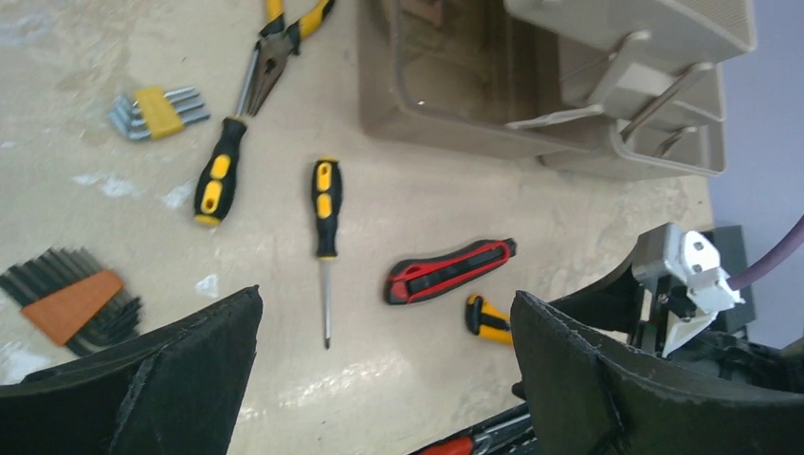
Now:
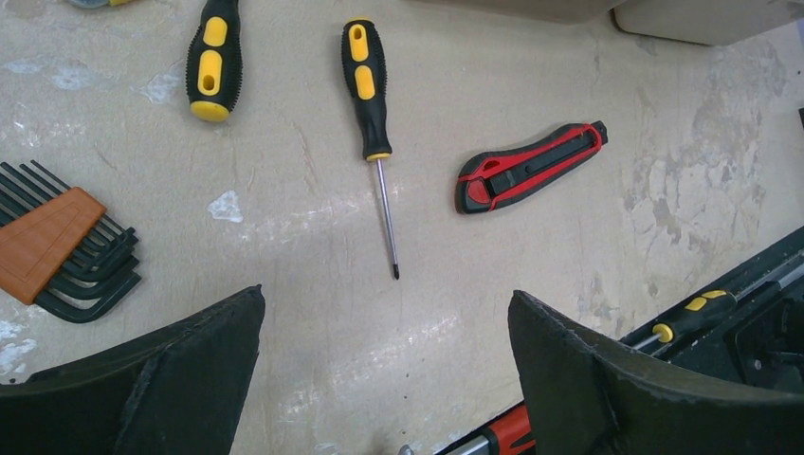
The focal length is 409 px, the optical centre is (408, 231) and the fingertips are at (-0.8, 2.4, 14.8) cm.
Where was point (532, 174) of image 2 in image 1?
[447, 278]
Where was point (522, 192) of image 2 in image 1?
[437, 291]
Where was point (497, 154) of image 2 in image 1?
[420, 261]
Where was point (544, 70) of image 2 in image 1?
[474, 193]
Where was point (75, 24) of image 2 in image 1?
[125, 150]
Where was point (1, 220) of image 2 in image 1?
[53, 288]
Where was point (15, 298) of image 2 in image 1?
[53, 340]
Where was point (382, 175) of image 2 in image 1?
[328, 271]
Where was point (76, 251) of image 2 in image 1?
[99, 313]
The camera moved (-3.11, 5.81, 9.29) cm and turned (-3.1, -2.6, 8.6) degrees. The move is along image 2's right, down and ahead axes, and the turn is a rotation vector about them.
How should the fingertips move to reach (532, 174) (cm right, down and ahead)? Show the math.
Match in image 1: (447, 278)
Lens distortion: small
With the camera's turn undone = (447, 278) rotated by (3.1, 2.6, -8.6) degrees = (471, 248)
Disparity in y = 248 - 174 = 74 px
Pixels from centre = 248 - 231 = 17 px
Depth = (focal length * move down - pixels from centre * move ahead) / disparity = (409 * 5.81 - 17 * 9.29) / 74 = (2376.29 - 157.93) / 74 = 2218.36 / 74 = 30.0 cm
Right of the camera = (x - centre x) * depth / focal length = (532 - 408) * 30.0 / 409 = 9.1 cm
Down from the camera = (y - centre y) * depth / focal length = (174 - 231) * 30.0 / 409 = -4.2 cm
Offset = (right, down, depth) - fingertips = (9.1, -4.2, 30.0) - (-0.8, 2.4, 14.8) = (9.9, -6.6, 15.2) cm
Between the fingers? no
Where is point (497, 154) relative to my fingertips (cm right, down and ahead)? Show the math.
Match in image 1: (420, 261)
Lens distortion: small
With the camera's turn undone = (420, 261) rotated by (3.1, 2.6, -8.6) degrees = (441, 235)
Disparity in y = 235 - 154 = 81 px
Pixels from centre = 235 - 231 = 4 px
Depth = (focal length * move down - pixels from centre * move ahead) / disparity = (409 * 5.81 - 4 * 9.29) / 81 = (2376.29 - 37.16) / 81 = 2339.13 / 81 = 28.9 cm
Right of the camera = (x - centre x) * depth / focal length = (497 - 408) * 28.9 / 409 = 6.3 cm
Down from the camera = (y - centre y) * depth / focal length = (154 - 231) * 28.9 / 409 = -5.4 cm
Offset = (right, down, depth) - fingertips = (6.3, -5.4, 28.9) - (-0.8, 2.4, 14.8) = (7.1, -7.8, 14.1) cm
Between the fingers? no
